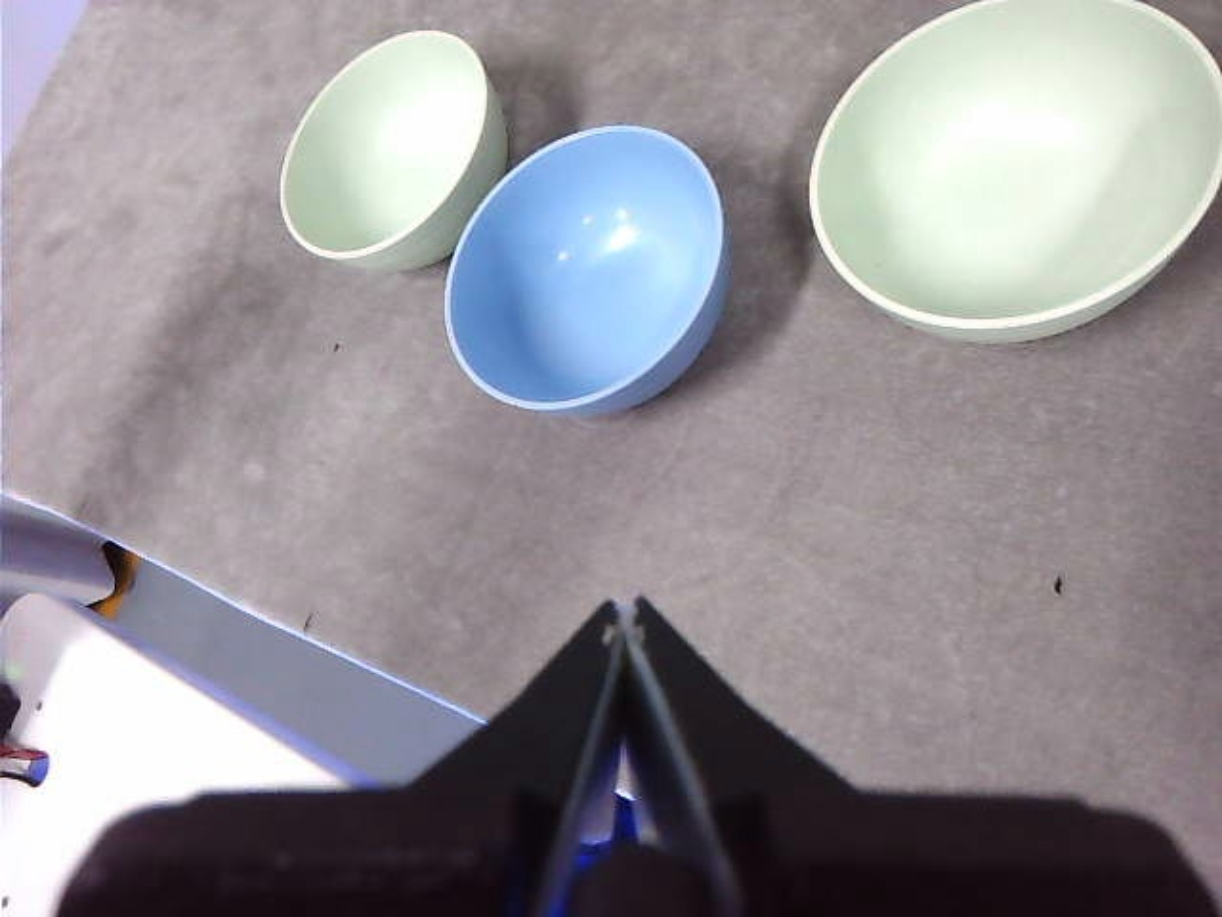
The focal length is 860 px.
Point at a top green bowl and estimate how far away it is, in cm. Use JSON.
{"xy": [396, 151], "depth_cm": 51.1}
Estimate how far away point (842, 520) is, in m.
0.35
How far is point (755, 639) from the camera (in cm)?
34.9
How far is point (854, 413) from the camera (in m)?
0.36
